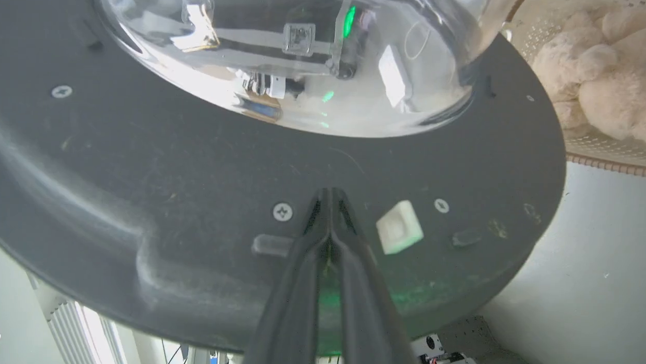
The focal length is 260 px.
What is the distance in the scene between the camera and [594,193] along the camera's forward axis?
0.388 m

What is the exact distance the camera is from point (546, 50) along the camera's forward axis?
0.344m

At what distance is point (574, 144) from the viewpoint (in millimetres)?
332

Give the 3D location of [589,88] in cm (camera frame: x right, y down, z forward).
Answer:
(34.4, -12.1, 31.0)

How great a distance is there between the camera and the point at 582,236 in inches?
15.97

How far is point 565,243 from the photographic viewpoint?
433 mm

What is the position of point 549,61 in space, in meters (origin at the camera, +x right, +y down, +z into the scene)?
(0.317, -0.168, 0.341)

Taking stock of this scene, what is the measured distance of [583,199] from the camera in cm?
40.3

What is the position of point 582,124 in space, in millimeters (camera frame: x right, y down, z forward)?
(366, -82, 342)

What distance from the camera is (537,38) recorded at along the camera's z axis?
375 millimetres

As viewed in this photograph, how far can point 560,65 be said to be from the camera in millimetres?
323

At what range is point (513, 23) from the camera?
0.370 metres
